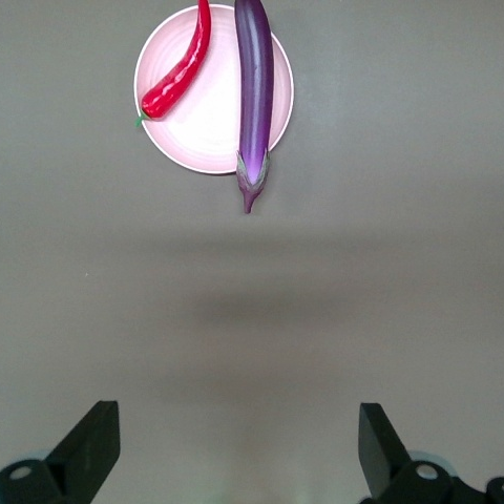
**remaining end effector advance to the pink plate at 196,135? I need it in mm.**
382

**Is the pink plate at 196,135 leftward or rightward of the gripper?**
left

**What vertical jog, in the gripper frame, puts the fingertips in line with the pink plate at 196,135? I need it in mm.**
up 186

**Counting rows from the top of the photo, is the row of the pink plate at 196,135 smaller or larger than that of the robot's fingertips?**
smaller

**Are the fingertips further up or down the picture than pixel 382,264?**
down

